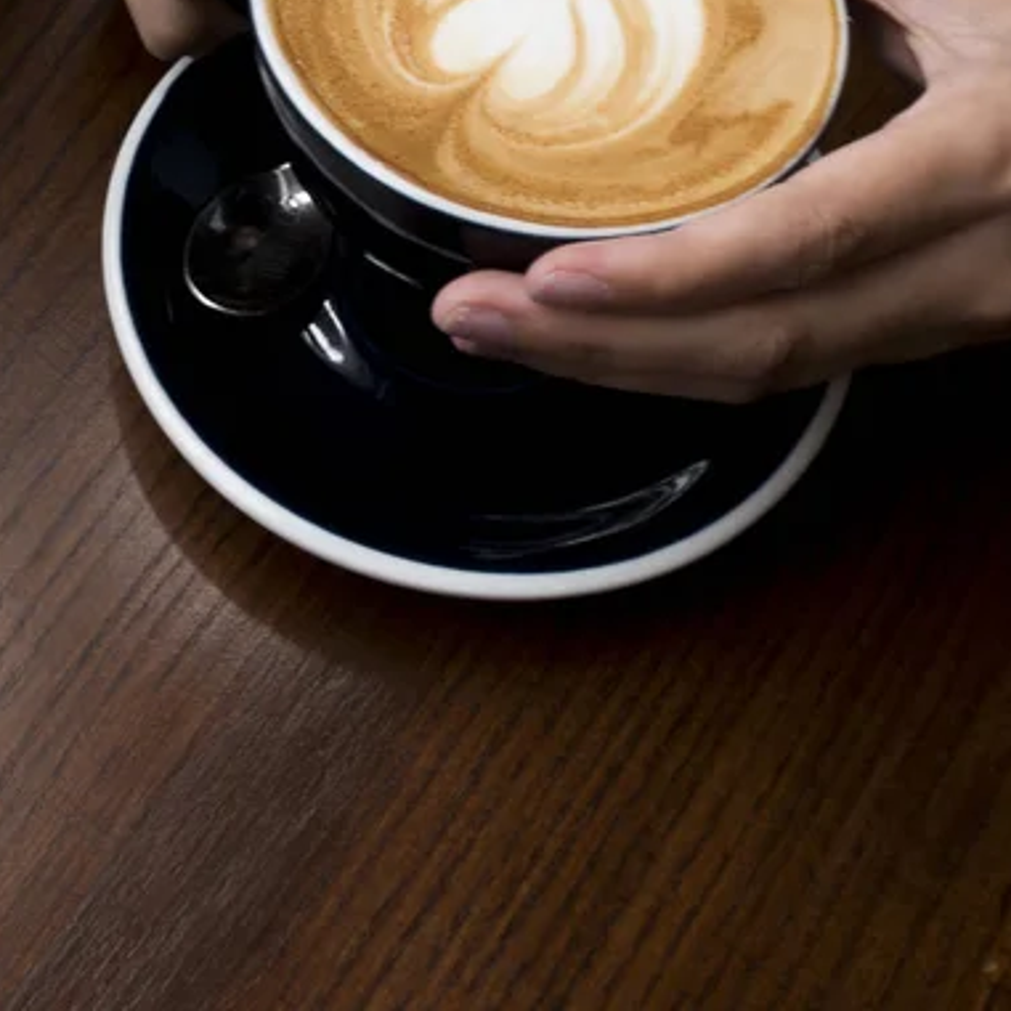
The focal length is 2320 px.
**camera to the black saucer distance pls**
45.8 cm

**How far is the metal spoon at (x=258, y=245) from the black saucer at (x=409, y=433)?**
5.2 cm

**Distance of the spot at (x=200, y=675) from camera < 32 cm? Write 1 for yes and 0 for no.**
0

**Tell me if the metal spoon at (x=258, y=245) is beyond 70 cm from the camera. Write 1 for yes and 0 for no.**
0

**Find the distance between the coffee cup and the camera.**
42.7 cm

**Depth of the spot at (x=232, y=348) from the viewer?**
46.0 cm

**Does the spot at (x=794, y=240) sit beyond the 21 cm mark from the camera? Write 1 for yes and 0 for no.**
1

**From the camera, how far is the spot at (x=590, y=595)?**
44.4 cm

